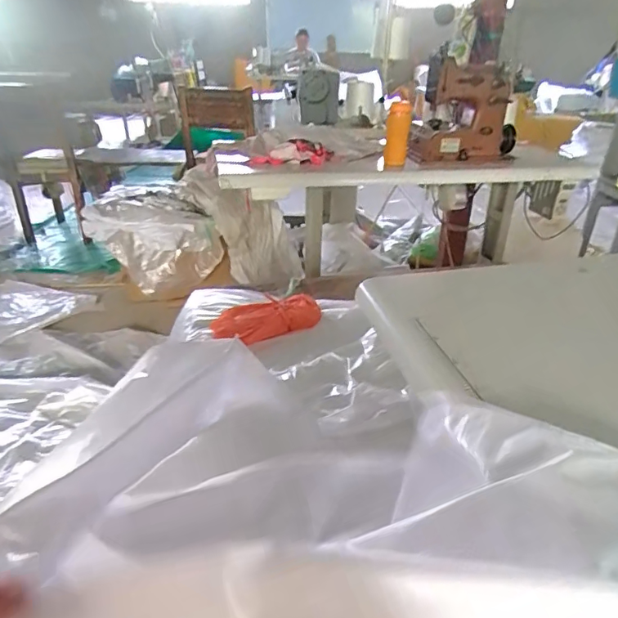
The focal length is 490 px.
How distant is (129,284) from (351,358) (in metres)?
1.366

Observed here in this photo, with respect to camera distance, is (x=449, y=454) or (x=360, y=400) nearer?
(x=449, y=454)

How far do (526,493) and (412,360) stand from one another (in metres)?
0.540

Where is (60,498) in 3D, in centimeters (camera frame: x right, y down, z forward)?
(-33.7, 25.6, 66.6)

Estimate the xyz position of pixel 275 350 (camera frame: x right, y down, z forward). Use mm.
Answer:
(-70, 88, 1047)

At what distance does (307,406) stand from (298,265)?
1481mm

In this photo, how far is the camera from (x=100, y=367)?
1619mm

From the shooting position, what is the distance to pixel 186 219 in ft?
6.251

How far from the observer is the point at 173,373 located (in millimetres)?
901

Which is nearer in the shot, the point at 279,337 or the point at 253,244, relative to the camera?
the point at 279,337

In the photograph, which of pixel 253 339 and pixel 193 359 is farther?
pixel 253 339

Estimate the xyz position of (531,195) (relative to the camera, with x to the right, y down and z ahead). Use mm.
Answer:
(746, -379, 1650)

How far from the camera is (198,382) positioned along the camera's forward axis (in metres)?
0.817

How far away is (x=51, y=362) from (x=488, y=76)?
5.493 feet

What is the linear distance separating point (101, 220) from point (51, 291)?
464 millimetres

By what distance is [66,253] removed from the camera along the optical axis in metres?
2.565

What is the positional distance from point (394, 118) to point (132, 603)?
134.5 cm

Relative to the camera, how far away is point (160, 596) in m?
0.281

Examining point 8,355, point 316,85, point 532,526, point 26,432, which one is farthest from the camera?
point 316,85

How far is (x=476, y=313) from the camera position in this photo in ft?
2.862

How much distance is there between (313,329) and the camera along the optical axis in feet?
3.591

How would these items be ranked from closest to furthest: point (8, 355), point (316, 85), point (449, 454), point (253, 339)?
point (449, 454), point (253, 339), point (8, 355), point (316, 85)

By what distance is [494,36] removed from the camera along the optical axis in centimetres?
176.3
